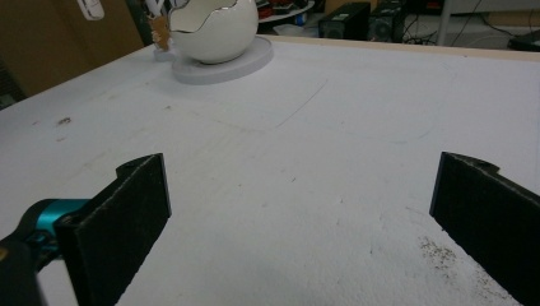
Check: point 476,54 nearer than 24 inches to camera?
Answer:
yes
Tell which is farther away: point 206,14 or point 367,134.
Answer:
point 206,14
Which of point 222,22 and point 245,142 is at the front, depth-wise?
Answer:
point 245,142
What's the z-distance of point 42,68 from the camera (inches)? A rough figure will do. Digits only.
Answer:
60
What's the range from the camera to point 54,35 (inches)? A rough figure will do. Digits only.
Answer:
60
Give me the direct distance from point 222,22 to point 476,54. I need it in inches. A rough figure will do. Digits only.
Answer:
13
